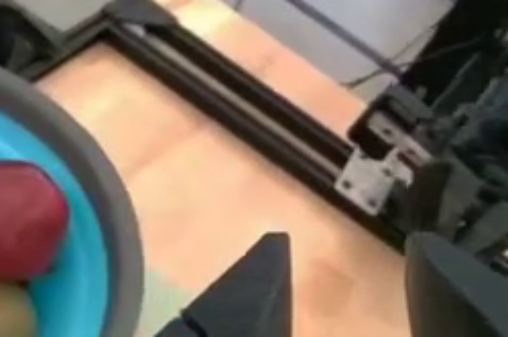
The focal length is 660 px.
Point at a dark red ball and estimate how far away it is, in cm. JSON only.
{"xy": [11, 216], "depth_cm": 24.3}
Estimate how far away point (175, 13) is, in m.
0.748
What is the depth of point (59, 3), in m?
1.996
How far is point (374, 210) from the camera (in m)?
0.658
